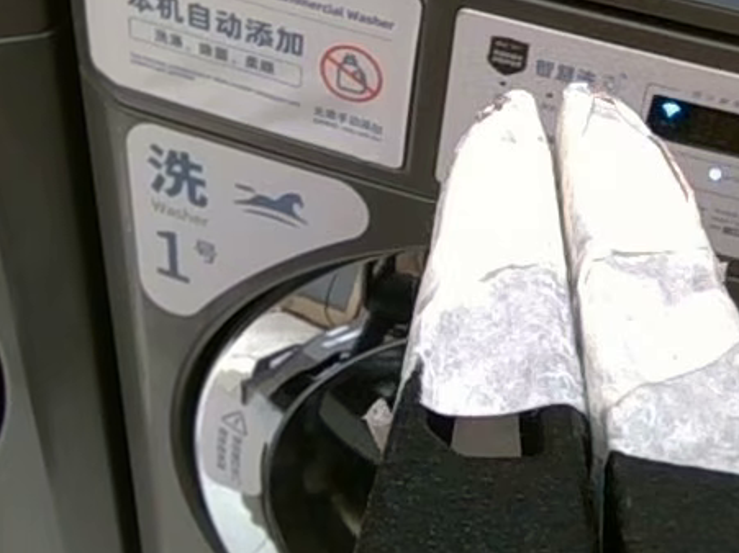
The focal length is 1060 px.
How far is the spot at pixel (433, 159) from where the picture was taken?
Depth: 545 mm.
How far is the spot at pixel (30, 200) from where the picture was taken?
Close to 729 mm.
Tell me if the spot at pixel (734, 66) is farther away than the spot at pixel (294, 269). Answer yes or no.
No.
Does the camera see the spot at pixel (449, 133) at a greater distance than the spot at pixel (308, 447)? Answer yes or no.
No.
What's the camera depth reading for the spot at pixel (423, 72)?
The spot at pixel (423, 72) sits about 512 mm away.
